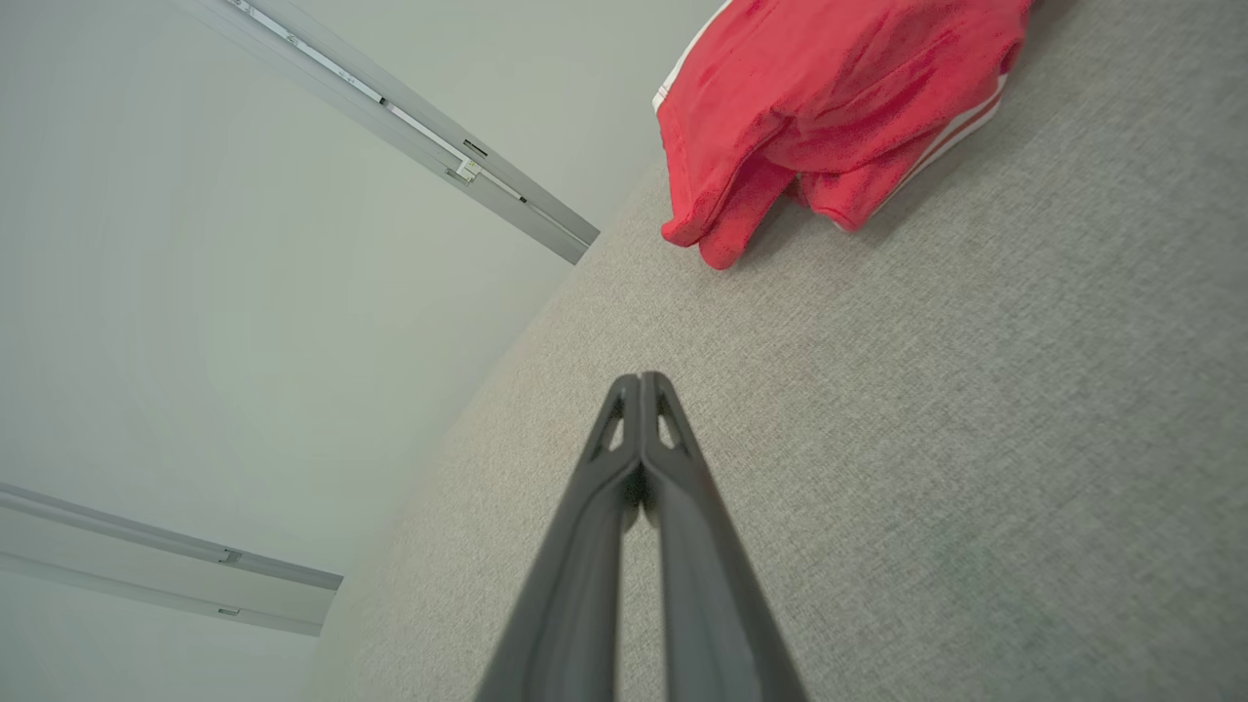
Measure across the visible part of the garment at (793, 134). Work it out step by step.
Actual size ≈ 15.3 cm
Edge pixels: (661, 134), (965, 134)
Apparent size = 965 − 661 = 304 px
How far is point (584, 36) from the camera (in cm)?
58.7
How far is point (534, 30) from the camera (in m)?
0.57
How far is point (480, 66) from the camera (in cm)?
58.3
